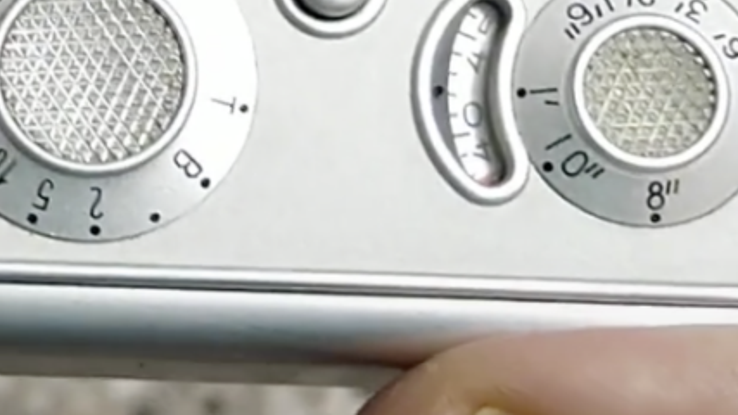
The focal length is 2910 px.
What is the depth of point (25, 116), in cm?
15.0
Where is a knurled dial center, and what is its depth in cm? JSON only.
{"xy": [92, 73], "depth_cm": 15.1}
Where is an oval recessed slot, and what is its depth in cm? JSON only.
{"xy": [472, 92], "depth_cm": 15.2}
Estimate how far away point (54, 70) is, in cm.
15.1
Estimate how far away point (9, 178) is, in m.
0.15
